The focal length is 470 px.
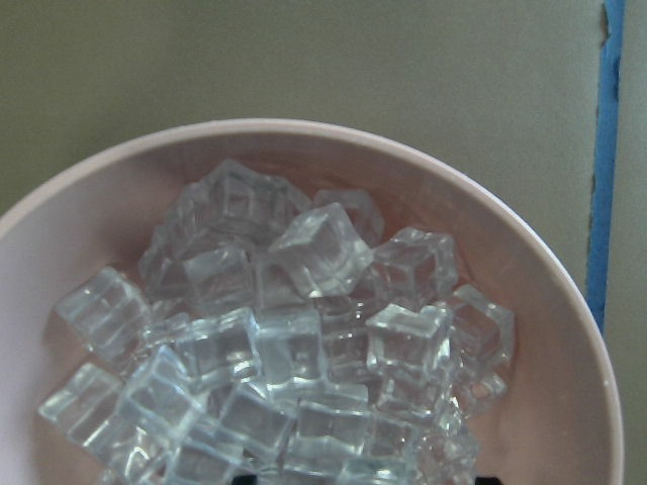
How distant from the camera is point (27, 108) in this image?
0.686 ft

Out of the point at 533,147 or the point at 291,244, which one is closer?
the point at 291,244

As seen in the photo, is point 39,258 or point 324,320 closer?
point 39,258

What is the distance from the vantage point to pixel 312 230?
0.15 m

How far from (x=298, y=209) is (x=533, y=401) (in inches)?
4.19

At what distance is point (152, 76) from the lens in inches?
8.25

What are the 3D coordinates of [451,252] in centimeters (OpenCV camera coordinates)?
(4.4, 0.4, 16.3)

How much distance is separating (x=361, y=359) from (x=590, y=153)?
15.1 cm

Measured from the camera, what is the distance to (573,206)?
0.731 ft

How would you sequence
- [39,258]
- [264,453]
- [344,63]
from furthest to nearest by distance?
[344,63] > [264,453] > [39,258]

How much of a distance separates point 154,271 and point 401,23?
0.497 ft

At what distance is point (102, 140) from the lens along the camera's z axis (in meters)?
0.21

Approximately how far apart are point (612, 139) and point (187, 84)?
0.20 metres

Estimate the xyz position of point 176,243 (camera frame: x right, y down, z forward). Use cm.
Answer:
(-5.3, 0.1, 16.6)

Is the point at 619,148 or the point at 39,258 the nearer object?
the point at 39,258

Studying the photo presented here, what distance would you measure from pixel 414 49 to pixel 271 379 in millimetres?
156

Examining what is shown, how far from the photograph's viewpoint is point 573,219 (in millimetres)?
224

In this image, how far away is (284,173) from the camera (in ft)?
0.51

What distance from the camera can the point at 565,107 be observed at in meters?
0.22

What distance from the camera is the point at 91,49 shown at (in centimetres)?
20.7

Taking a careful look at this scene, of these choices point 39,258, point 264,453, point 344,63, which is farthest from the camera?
point 344,63

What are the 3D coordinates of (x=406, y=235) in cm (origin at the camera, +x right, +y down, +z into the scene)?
(2.9, -0.2, 16.7)

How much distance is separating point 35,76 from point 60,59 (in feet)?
0.04
